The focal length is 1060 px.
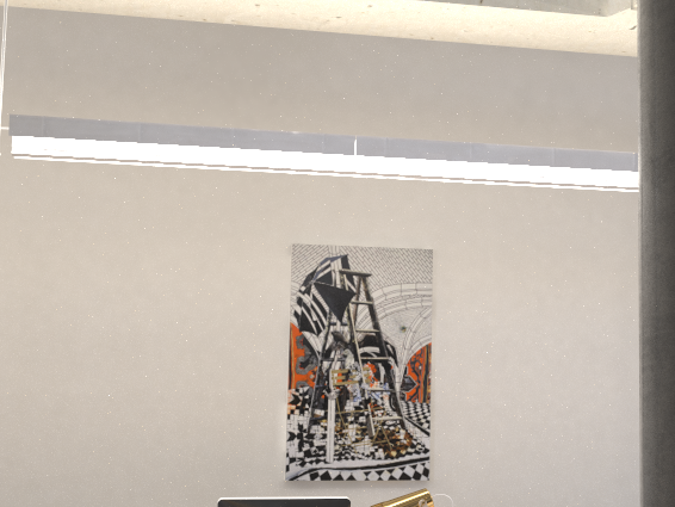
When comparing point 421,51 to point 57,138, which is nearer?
point 57,138

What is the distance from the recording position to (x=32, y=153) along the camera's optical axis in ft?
12.4

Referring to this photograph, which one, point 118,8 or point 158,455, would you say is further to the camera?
point 158,455

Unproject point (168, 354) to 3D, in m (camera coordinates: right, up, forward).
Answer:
(-0.83, -0.50, 5.31)

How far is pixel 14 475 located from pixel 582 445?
284 cm

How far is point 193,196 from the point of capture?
5418 mm

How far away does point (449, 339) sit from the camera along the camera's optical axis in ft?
18.0

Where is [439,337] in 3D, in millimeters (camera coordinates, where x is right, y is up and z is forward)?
(532, -435, 5477)

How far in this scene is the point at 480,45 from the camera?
5692 millimetres

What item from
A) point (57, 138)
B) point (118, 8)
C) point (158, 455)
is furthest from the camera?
point (158, 455)

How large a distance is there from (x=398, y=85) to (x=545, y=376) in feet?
5.66

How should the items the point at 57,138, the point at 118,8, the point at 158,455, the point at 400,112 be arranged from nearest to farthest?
the point at 57,138, the point at 118,8, the point at 158,455, the point at 400,112

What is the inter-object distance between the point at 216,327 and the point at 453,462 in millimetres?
1394

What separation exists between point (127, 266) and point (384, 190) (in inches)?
53.4

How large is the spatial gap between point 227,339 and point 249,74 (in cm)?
137

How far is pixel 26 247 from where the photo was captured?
5.29 meters

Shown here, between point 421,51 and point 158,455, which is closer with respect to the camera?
point 158,455

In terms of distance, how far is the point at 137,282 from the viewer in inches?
210

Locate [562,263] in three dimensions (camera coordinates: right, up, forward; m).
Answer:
(1.21, -0.05, 5.60)

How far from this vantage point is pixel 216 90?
18.0ft

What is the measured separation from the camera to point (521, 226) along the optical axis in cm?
560

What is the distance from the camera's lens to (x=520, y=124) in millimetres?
5665

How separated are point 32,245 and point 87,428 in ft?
3.06
